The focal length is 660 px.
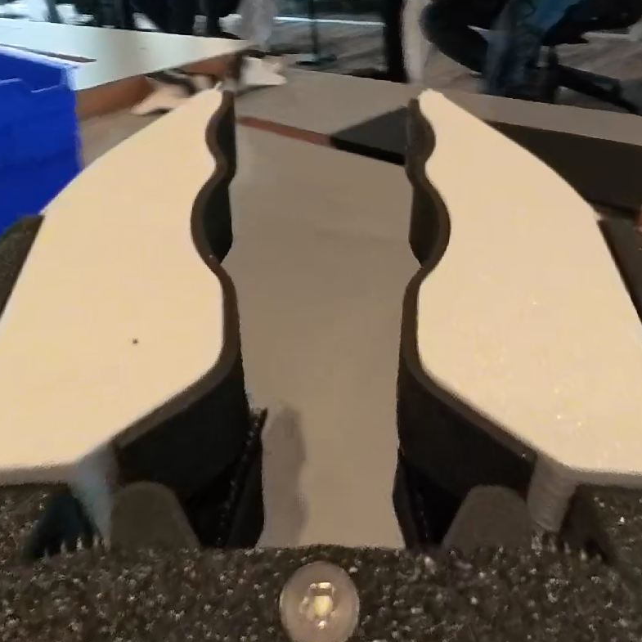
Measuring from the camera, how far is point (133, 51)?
824 mm

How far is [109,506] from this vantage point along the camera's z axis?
0.070 metres

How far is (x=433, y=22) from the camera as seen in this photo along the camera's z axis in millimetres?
2186

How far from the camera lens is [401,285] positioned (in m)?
0.322

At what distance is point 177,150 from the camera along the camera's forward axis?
10.2 centimetres

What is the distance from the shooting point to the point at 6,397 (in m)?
0.072

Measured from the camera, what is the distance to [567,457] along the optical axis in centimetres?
6.8
